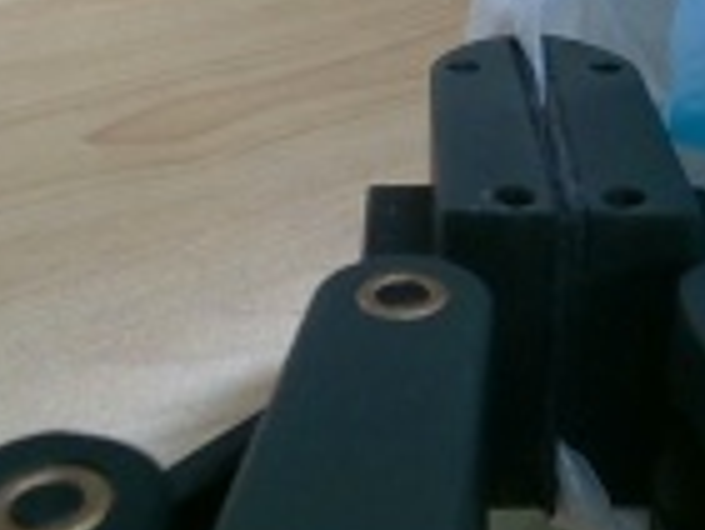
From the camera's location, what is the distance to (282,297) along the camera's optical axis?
0.863 feet

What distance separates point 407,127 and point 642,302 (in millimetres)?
222

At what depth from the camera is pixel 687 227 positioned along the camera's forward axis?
0.085 m

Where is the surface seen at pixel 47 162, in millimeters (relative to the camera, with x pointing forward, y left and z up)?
(263, 71, 25)

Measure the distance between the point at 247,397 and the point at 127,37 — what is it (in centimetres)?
10.6

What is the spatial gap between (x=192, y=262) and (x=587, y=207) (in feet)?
0.600

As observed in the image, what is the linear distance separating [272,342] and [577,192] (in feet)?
0.565

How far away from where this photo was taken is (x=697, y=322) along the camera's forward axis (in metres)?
0.075

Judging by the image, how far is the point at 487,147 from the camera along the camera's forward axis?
9.5cm

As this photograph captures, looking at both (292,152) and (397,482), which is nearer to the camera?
(397,482)

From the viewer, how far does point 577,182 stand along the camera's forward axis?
90mm

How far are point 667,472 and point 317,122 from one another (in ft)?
0.724

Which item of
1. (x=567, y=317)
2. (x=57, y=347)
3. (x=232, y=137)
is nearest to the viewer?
(x=567, y=317)

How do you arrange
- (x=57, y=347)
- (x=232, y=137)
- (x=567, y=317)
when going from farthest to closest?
1. (x=232, y=137)
2. (x=57, y=347)
3. (x=567, y=317)

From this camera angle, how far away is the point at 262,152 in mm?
284

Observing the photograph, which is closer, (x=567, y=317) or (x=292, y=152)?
(x=567, y=317)

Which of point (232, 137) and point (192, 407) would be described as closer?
point (192, 407)

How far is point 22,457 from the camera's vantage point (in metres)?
0.068

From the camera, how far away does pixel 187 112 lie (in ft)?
0.930

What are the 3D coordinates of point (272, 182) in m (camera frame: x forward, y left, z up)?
(0.280, 0.020, 0.022)

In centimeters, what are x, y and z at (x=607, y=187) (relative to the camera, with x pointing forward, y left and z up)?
(8.9, -2.1, 0.7)

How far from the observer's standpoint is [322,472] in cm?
6.2
